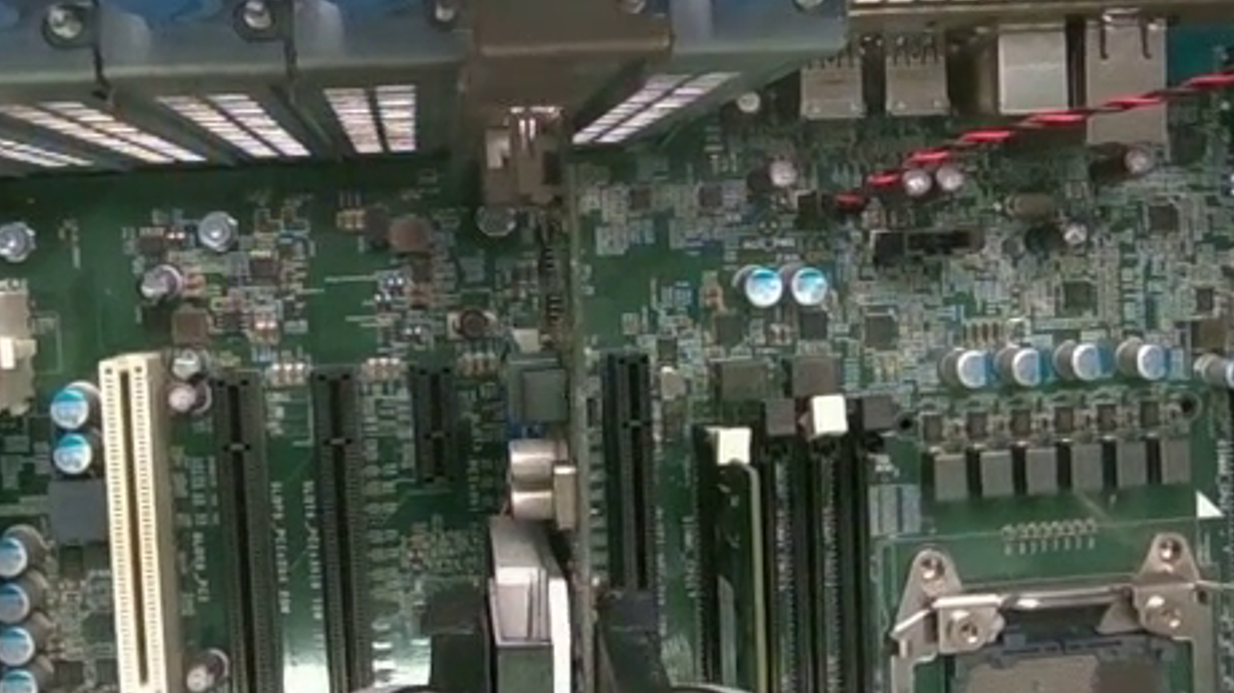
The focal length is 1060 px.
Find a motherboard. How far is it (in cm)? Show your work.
Position in the image: (898, 432)
Opposite edges: (34, 373), (1233, 445)
Size in pixels = sqrt((1233 - 34)^2 + (445 - 373)^2) = 1201 px
Actual size ≈ 26.3 cm
Depth = focal length * actual size / size in pixels = 1060 * 26.3 / 1201 = 23.2 cm
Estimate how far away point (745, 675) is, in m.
0.215
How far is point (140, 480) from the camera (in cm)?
20.7
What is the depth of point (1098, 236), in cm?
23.2
